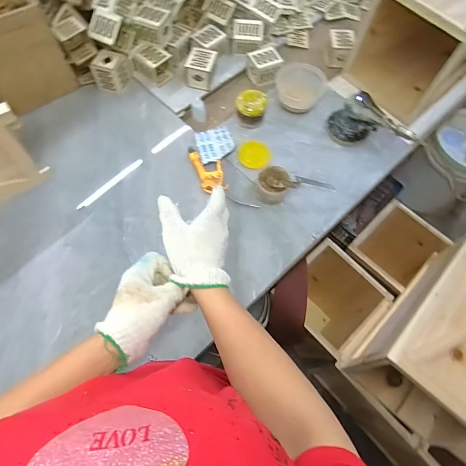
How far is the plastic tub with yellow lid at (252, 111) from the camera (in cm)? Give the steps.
Edges: (251, 89), (251, 128)
True size ≈ 10.2 cm
Size in pixels = 128 − 89 = 39 px
Focal length ≈ 320 px
Distance from the camera = focal length × true size ÷ size in pixels = 320 × 10.2 ÷ 39 = 83.7 cm
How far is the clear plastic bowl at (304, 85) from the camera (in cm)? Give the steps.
Edges: (275, 88), (326, 88)
True size ≈ 14.1 cm
Size in pixels = 326 − 275 = 51 px
Distance from the camera = focal length × true size ÷ size in pixels = 320 × 14.1 ÷ 51 = 88.5 cm
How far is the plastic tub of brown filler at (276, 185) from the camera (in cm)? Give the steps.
Edges: (273, 166), (273, 204)
True size ≈ 9.3 cm
Size in pixels = 204 − 166 = 38 px
Distance from the camera = focal length × true size ÷ size in pixels = 320 × 9.3 ÷ 38 = 78.3 cm
